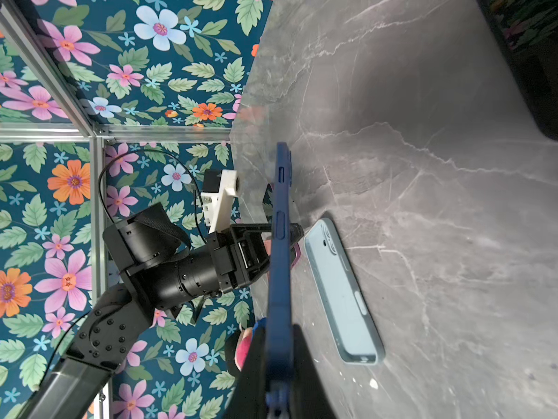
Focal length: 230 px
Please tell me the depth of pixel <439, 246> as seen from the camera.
17.0 cm from the camera.
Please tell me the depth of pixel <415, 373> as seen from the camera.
20.1 cm from the camera.
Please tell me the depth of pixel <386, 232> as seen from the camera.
21.1 cm from the camera.
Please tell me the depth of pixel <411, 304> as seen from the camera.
19.7 cm from the camera.
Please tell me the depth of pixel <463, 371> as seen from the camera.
16.5 cm from the camera.
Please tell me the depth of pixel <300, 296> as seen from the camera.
39.3 cm from the camera.
